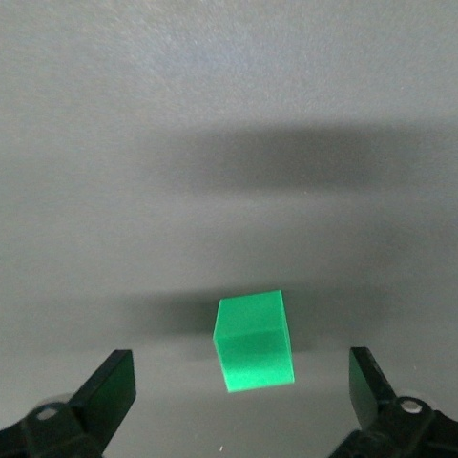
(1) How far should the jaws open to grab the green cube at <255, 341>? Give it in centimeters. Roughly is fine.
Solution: 4 cm
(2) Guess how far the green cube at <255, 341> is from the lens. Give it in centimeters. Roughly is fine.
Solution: 18 cm
